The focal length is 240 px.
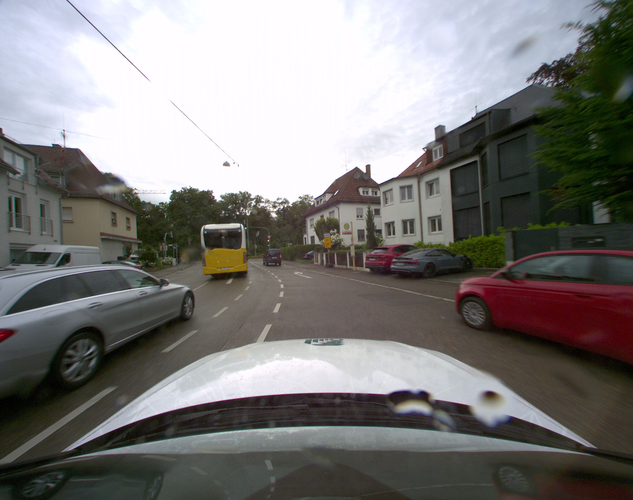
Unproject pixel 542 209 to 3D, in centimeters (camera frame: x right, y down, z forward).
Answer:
(1133, -200, 1214)

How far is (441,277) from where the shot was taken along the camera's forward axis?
429 inches

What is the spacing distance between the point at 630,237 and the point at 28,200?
27.9 meters

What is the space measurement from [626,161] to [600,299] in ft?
22.5

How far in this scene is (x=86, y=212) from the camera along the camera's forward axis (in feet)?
76.7

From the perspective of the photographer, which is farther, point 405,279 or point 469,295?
point 405,279

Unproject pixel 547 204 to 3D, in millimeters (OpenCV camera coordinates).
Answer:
(11496, -2218, 12014)

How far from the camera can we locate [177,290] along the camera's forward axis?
5.34 meters

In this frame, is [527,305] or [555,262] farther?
[555,262]

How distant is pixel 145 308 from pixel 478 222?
18973 millimetres

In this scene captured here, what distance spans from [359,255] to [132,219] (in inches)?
1277

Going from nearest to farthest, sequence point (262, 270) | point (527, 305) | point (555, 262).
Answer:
point (527, 305) < point (555, 262) < point (262, 270)

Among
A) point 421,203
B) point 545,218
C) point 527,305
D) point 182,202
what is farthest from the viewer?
point 182,202

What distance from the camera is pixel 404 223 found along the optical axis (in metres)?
26.0

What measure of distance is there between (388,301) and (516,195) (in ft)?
38.6

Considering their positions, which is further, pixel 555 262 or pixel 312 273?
pixel 312 273

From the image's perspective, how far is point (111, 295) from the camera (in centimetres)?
356

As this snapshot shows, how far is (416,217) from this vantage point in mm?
20680

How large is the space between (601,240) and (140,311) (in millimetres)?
10181

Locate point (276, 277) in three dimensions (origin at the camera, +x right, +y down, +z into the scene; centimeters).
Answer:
(-268, 169, 1412)

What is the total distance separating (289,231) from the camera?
243ft

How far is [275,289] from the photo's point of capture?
31.8 feet

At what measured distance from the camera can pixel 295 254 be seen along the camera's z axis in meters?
32.0
